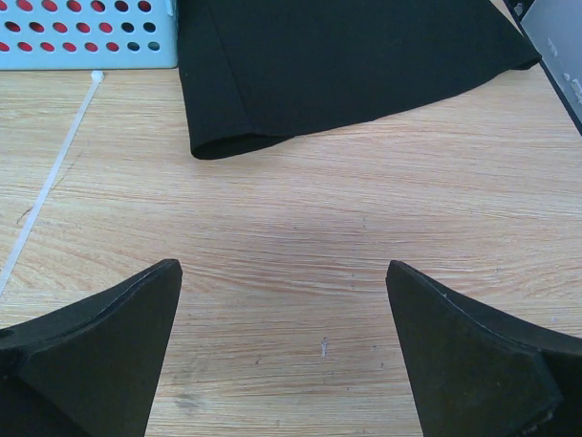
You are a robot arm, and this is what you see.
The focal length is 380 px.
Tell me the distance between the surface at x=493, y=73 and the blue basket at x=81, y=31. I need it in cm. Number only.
33.4

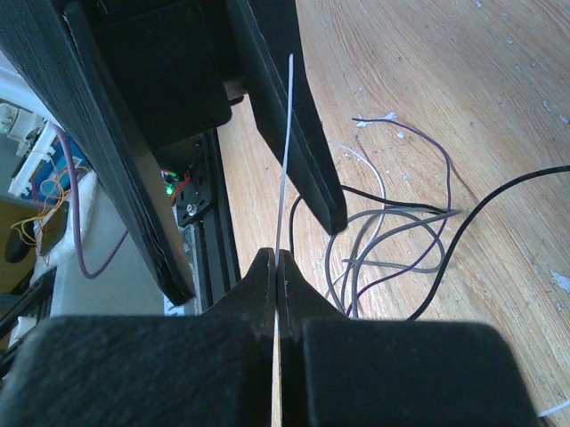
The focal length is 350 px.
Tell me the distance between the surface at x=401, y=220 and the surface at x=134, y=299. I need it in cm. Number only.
39.3

